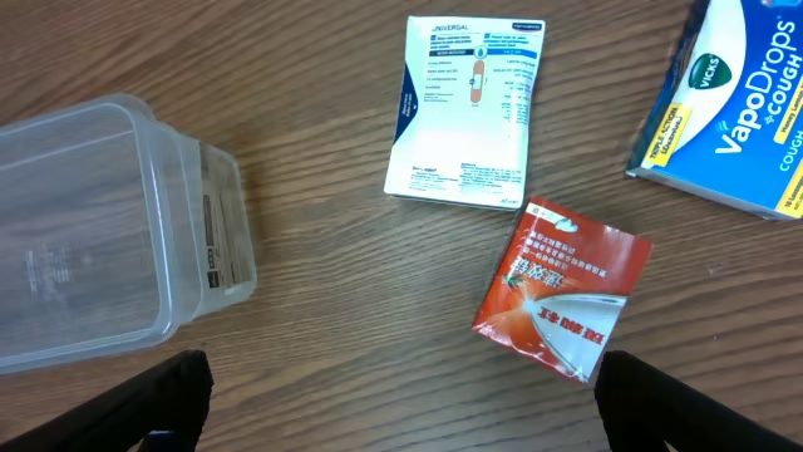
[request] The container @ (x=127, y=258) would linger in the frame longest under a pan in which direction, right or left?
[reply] Left.
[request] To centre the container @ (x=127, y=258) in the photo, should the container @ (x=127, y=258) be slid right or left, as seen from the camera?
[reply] Right.
